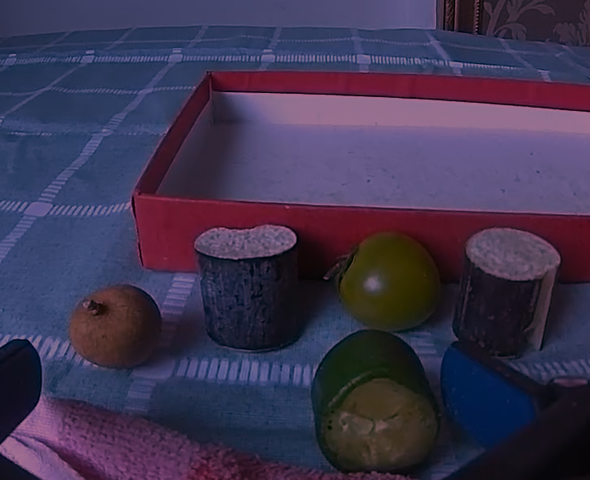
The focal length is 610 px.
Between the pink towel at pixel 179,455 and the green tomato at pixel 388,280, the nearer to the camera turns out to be the pink towel.
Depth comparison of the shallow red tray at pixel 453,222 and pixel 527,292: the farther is the shallow red tray at pixel 453,222.
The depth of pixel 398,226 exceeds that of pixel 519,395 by 113 mm.
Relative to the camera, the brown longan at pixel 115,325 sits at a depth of 182 mm.
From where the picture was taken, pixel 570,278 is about 235 mm away.
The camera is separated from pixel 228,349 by 206 mm.
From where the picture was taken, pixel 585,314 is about 223 mm away.
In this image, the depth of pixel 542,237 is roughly 221 mm.
